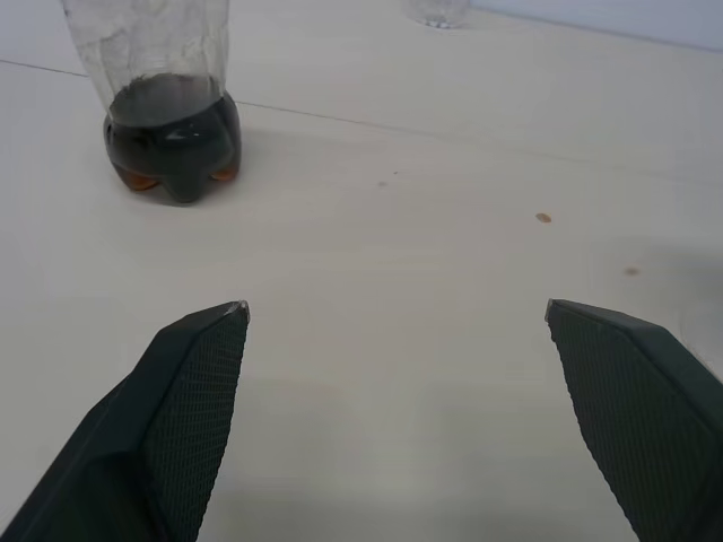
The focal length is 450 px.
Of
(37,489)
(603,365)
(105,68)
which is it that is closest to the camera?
(37,489)

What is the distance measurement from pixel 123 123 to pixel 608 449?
0.209 metres

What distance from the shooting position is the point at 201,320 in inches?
3.29

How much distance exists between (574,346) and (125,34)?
0.612 feet

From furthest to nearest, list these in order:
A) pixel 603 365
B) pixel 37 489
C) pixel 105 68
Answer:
pixel 105 68 → pixel 603 365 → pixel 37 489

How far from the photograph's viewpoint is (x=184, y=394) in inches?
2.66

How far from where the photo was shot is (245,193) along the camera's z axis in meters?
0.232

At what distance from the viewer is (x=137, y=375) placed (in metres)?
0.067

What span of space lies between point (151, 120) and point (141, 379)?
159 mm

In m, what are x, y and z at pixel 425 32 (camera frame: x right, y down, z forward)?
(0.070, -0.267, 0.481)

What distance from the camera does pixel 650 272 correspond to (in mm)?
221

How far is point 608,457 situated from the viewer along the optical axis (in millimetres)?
78

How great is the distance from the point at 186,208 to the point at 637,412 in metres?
0.205

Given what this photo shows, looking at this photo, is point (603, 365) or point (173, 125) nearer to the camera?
point (603, 365)

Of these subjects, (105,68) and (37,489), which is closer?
(37,489)

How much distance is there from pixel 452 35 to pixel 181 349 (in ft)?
1.667

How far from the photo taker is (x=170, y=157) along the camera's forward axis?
0.195 meters

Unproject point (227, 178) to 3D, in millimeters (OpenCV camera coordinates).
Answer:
(-68, -49, 225)

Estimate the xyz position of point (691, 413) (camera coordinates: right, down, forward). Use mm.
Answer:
(46, 19, 61)

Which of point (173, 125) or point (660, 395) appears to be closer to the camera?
point (660, 395)

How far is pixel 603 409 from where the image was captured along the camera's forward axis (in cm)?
8.0

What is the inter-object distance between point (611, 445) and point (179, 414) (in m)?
0.072

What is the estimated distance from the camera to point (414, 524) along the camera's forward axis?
11.0 centimetres
